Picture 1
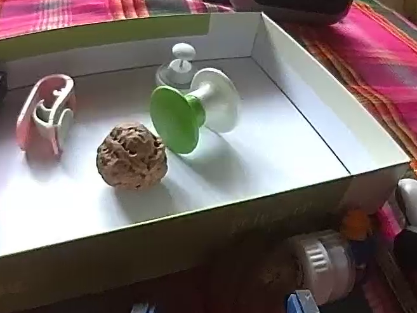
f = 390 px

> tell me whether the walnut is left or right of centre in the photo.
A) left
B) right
A) left
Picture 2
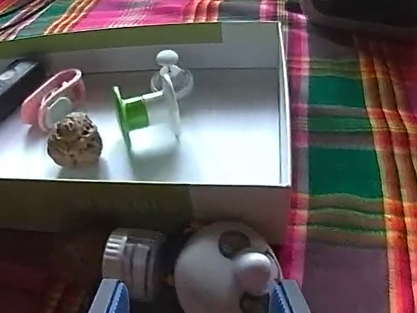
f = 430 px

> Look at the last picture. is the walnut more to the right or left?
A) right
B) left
B) left
